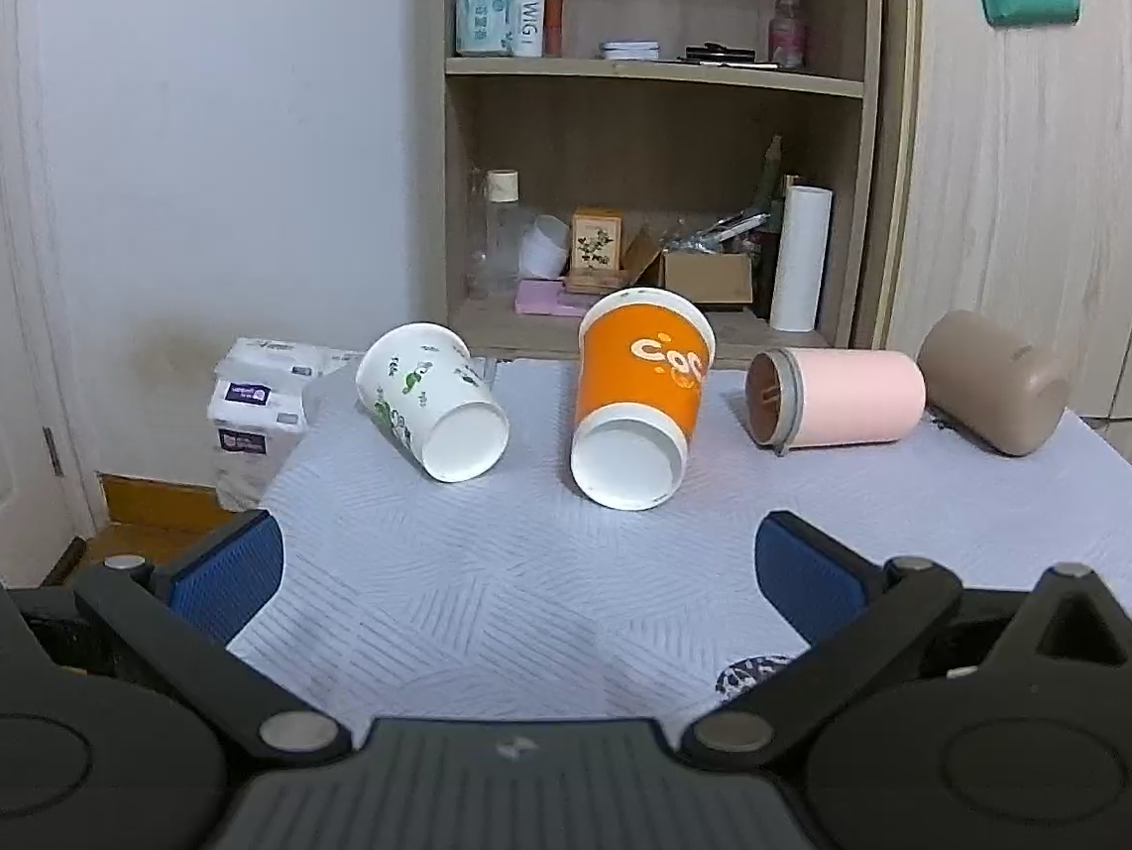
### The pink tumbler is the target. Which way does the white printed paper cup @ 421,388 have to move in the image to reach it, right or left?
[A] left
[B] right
[B] right

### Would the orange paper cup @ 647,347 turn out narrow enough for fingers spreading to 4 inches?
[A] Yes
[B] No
[A] Yes

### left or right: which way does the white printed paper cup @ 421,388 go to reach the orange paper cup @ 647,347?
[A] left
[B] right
[B] right

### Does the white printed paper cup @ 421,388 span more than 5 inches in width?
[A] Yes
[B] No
[B] No

